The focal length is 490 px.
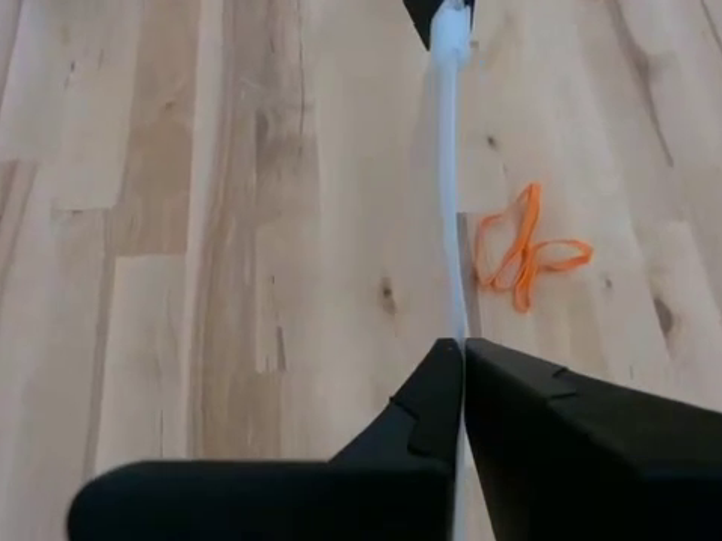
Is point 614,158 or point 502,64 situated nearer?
point 614,158

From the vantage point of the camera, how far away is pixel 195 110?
1.212ft

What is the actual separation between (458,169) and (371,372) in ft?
0.525

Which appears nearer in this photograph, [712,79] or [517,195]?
[517,195]

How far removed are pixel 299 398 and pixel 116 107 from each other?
0.250m

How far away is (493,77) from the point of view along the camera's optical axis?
0.382m

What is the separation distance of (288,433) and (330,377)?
4.0cm

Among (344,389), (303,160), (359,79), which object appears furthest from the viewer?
(359,79)

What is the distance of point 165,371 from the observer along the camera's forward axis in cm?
30.3

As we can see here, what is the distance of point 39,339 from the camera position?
311 millimetres

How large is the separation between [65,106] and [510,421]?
402 mm

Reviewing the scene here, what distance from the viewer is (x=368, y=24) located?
0.399 m

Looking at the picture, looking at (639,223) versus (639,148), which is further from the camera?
(639,148)

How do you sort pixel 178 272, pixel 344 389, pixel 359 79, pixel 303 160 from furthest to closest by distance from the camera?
1. pixel 359 79
2. pixel 303 160
3. pixel 178 272
4. pixel 344 389

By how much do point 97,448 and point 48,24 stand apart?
32.0cm

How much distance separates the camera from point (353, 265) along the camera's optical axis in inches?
12.83

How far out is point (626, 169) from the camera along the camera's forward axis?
0.352m

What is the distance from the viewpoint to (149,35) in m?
0.394

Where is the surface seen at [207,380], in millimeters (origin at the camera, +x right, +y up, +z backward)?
(-91, -66, -301)

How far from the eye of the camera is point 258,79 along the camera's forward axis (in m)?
0.380

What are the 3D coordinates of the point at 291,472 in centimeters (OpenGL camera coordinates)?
(-0.5, -1.5, -3.8)

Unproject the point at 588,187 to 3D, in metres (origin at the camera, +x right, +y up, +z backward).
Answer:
(0.168, 0.061, -0.346)

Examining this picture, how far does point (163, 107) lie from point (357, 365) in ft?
0.775
